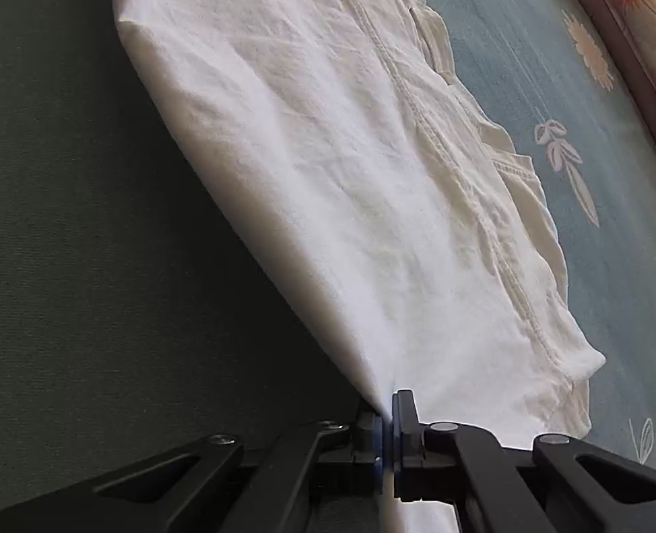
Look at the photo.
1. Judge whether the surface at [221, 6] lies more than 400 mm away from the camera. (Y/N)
N
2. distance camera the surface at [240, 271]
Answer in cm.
approximately 19.9 cm
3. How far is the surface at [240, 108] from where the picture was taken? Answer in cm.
approximately 16.0 cm
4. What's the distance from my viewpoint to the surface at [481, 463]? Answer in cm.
approximately 7.7 cm
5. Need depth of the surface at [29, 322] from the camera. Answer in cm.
approximately 14.7 cm
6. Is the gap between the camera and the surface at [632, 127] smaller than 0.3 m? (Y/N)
N
